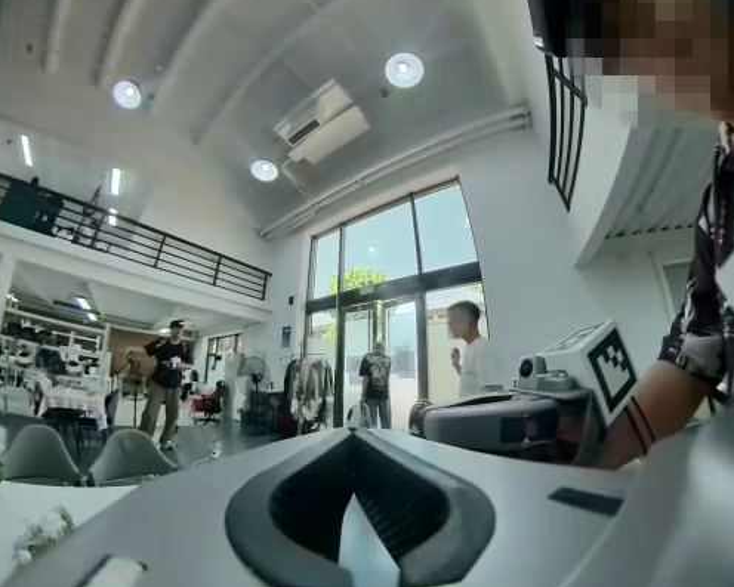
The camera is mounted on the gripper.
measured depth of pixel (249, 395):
4.02 m
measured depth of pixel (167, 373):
2.23 m
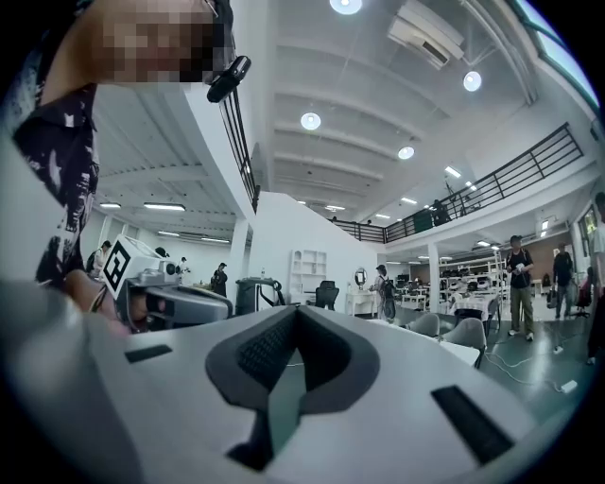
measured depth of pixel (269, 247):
4.09 m
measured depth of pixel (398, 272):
6.06 m
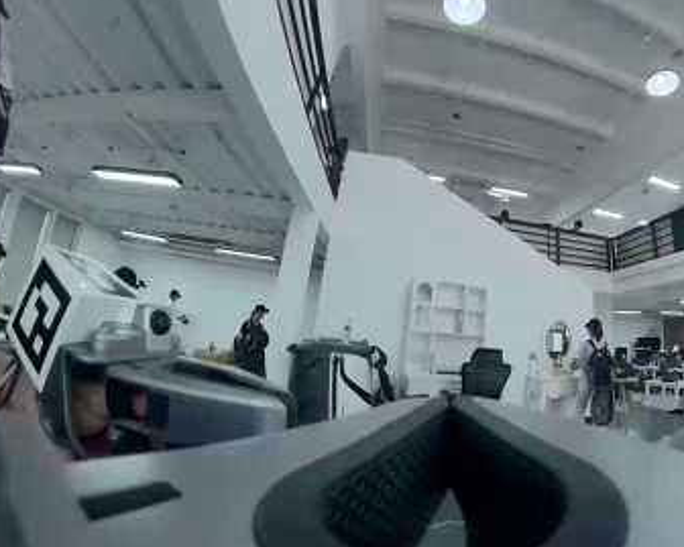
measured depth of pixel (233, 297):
6.31 m
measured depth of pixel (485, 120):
5.72 m
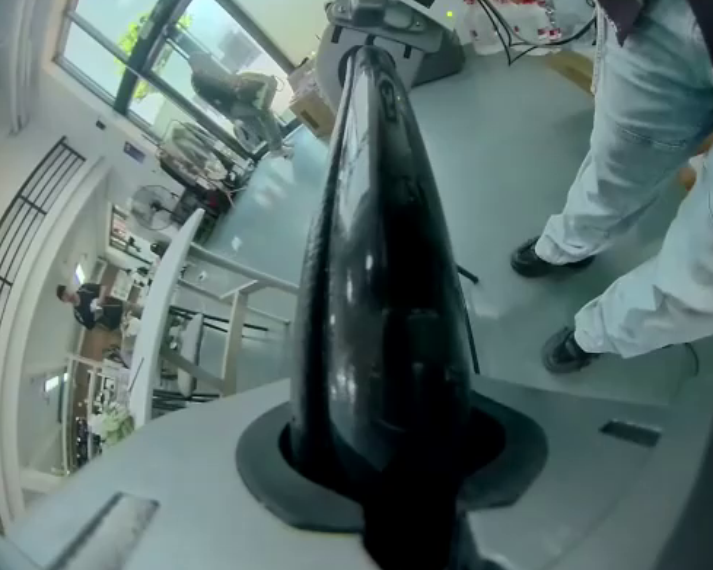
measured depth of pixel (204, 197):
3.51 m
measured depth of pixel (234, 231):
2.84 m
